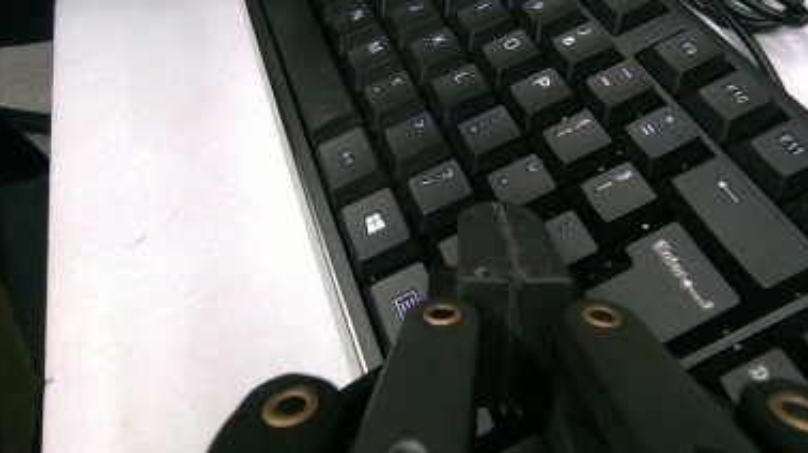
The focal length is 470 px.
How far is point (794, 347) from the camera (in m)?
0.092
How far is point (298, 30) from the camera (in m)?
0.167
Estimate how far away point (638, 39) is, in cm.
13.8
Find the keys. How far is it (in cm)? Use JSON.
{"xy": [509, 67], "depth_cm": 13.8}
